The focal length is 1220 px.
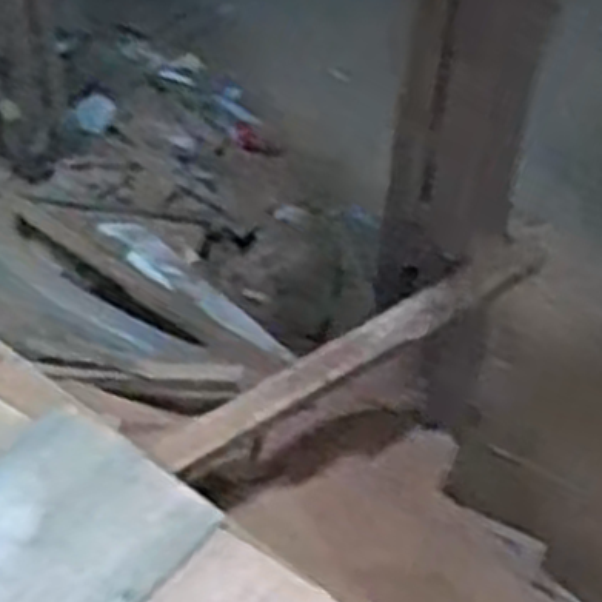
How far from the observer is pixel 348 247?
2131mm

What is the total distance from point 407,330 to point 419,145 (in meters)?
0.194

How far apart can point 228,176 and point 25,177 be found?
390mm

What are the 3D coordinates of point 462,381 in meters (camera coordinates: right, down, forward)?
(0.197, 0.097, 1.477)

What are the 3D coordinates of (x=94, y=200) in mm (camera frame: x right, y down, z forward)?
(-323, -155, 1986)

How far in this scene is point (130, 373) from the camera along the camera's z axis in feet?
4.665

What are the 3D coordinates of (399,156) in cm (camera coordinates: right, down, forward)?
(10.8, -15.7, 134.0)

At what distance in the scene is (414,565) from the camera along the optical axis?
4.385 feet

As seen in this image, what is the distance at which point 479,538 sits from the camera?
4.496ft

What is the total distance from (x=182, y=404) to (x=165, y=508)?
419 millimetres

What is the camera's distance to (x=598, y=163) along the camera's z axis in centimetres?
233.4

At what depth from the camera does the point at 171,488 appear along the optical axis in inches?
37.92

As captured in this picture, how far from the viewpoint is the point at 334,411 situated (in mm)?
1360

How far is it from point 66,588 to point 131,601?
0.048 m

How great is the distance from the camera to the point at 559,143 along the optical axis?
2349mm

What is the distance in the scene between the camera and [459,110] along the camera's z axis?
1226 mm

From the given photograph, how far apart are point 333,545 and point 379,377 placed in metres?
0.216
